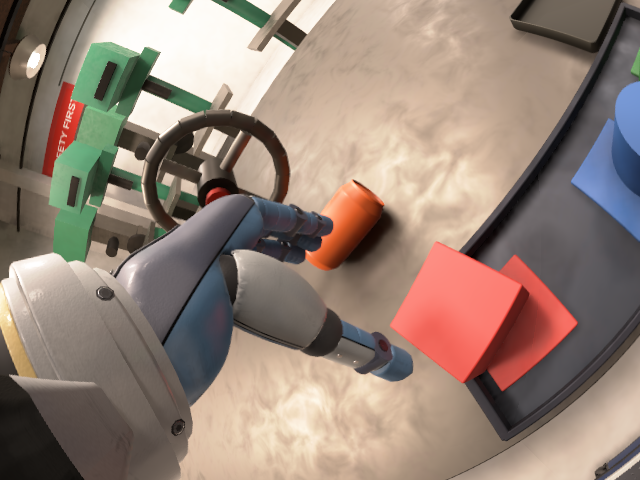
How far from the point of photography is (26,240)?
3.631m

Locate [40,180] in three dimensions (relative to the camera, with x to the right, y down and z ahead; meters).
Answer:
(-4.973, -1.059, 3.170)

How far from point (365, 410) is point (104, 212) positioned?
5.606 m

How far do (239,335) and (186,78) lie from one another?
4.781m

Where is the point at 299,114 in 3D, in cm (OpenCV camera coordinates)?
(-5.0, -30.9, 64.6)

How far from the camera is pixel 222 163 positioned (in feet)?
1.065

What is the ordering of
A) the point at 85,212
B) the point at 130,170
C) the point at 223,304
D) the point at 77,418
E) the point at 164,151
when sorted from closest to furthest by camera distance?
the point at 77,418 → the point at 223,304 → the point at 164,151 → the point at 85,212 → the point at 130,170

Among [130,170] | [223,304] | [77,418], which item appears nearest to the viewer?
[77,418]

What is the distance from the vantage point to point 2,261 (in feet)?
9.550

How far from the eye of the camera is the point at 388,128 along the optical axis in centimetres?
40.8

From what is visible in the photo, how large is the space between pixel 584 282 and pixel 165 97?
2.719 meters

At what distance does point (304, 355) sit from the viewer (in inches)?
16.27

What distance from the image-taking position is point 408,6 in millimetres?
447

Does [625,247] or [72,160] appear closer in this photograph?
[625,247]

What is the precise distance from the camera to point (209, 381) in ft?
0.207

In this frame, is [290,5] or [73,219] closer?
[290,5]

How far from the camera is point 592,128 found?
16.0 cm

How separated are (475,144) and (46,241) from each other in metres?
7.161

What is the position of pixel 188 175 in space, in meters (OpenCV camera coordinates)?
(-0.159, -0.078, 0.310)

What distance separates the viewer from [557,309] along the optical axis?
0.536 ft

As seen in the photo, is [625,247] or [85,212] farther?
[85,212]

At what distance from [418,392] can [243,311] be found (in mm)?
272

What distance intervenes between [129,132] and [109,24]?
215.3 cm
